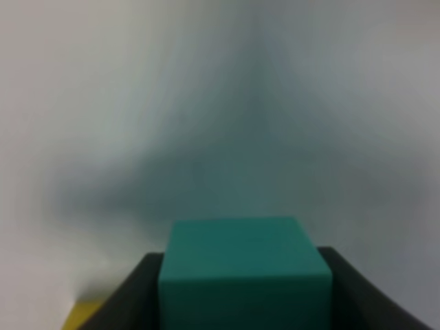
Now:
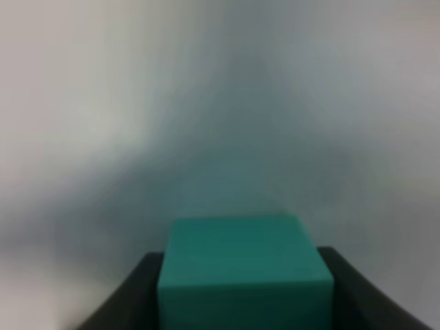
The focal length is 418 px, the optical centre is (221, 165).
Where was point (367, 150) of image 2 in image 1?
[322, 168]
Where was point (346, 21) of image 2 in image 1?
[306, 73]
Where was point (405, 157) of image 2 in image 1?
[351, 175]
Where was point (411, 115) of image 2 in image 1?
[355, 144]
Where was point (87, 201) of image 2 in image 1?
[109, 199]
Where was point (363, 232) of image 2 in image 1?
[319, 231]
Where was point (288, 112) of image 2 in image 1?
[263, 137]
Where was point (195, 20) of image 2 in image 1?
[197, 68]
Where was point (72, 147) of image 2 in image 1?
[101, 157]
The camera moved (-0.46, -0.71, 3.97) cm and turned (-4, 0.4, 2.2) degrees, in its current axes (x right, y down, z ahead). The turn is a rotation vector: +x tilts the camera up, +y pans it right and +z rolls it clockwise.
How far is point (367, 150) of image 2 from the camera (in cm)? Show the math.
Match in image 1: (322, 168)
Lens distortion: small
With the camera's turn undone = (322, 168) rotated by (4, -0.4, -2.2) degrees = (319, 135)
Shift in x = 319 − 367 = -48 px
Pixels from centre = 319 − 221 = 98 px
Depth = (focal length × move right − pixels from centre × move ahead) ÷ shift = (418 × (-0.46) − 98 × 3.97) ÷ (-48) = (-192.28 − 389.06) ÷ (-48) = -581.34 ÷ (-48) = 12.1 cm
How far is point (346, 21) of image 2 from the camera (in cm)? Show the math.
Match in image 1: (306, 73)
Lens distortion: small
With the camera's turn undone = (306, 73) rotated by (4, -0.4, -2.2) degrees = (300, 39)
Shift in x = 300 − 346 = -46 px
Pixels from centre = 300 − 221 = 79 px
Depth = (focal length × move right − pixels from centre × move ahead) ÷ shift = (418 × (-0.46) − 79 × 3.97) ÷ (-46) = (-192.28 − 313.63) ÷ (-46) = -505.91 ÷ (-46) = 11.0 cm
